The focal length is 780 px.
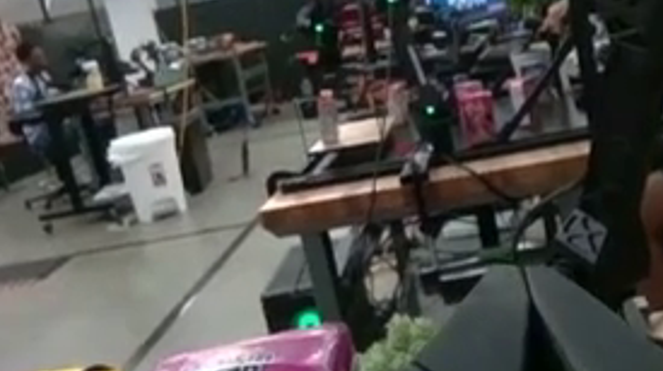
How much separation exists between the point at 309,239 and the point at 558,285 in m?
1.689

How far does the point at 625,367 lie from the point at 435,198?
157.8 centimetres

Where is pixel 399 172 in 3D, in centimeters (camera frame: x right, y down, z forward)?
(15.3, -2.9, 171.2)

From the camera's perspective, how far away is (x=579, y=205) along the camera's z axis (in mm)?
616

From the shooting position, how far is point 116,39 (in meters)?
5.542

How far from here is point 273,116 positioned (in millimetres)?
5744

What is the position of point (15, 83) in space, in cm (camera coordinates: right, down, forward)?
(-198.9, -66.3, 536.6)

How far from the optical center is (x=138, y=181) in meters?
5.219

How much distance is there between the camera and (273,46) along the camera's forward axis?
215.87 inches

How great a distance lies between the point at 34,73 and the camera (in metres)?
5.374

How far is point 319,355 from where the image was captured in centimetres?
25.6

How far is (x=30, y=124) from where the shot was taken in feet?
18.055

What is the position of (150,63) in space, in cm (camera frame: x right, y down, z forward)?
(-119.9, -83.3, 556.2)

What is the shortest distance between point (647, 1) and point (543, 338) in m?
0.470

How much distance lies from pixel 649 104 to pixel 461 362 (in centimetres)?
52.2

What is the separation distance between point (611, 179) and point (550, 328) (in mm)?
534

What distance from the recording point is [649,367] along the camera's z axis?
7.0 cm
